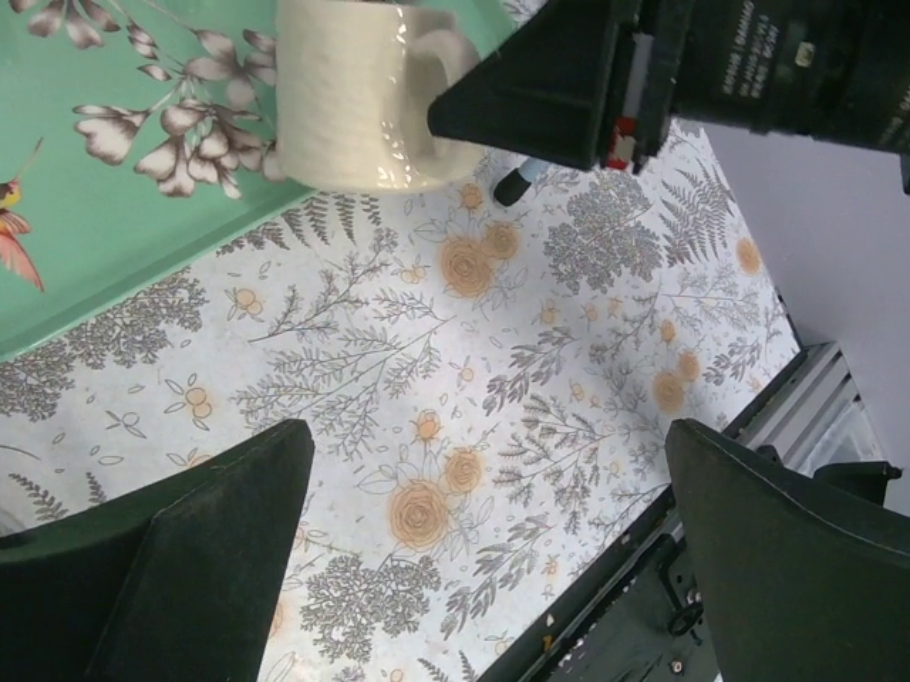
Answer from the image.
- Relative to the hand, does the mug at pixel 371,56 fall on the left or right?
a: left
b: right
- a
- Relative to the hand, does the green flowered tray at pixel 128,81 fall on the left or right?
a: left
b: right
- a
- How far back from the lens is the mug at pixel 371,56?
a: 48.3 inches
b: 4.9 inches
c: 10.6 inches
d: 22.6 inches
- c
- distance from camera to the green flowered tray at pixel 128,81?
a: 12.8 inches
b: 7.1 inches
- a
